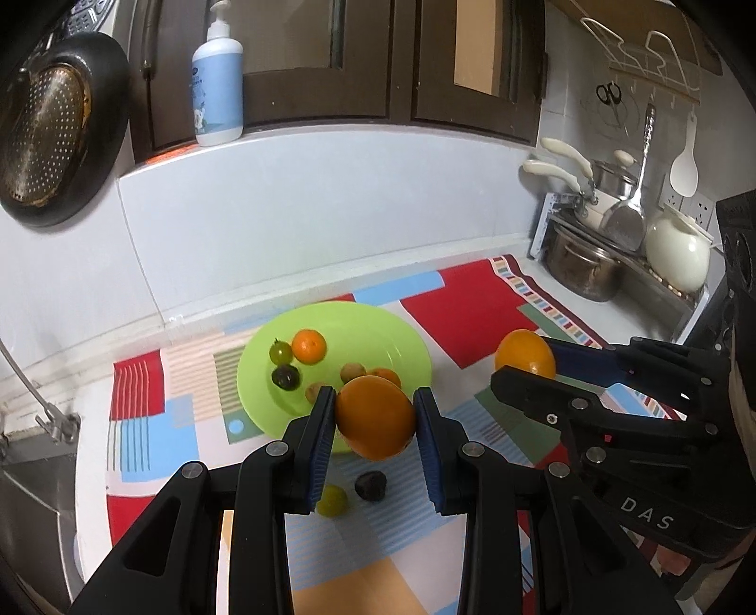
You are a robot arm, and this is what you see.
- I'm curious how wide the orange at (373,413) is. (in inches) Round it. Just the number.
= 1
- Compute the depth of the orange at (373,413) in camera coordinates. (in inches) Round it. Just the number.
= 4
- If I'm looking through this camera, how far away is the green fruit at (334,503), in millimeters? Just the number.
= 197
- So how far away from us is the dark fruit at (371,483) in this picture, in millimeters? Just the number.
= 211
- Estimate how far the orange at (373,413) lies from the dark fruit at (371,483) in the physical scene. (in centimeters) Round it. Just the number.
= 15
